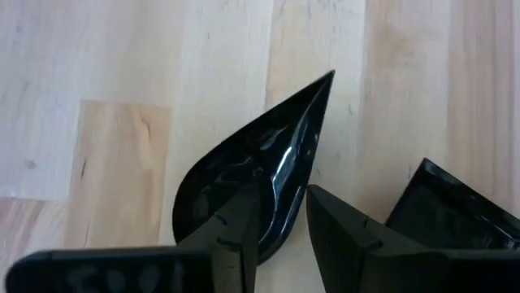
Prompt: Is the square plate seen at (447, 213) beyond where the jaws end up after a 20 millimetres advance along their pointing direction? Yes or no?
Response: No

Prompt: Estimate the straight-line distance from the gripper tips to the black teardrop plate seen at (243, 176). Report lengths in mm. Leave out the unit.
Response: 22

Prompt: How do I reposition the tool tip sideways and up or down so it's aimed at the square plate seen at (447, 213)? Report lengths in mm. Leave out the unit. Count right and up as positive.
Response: [78, -16]

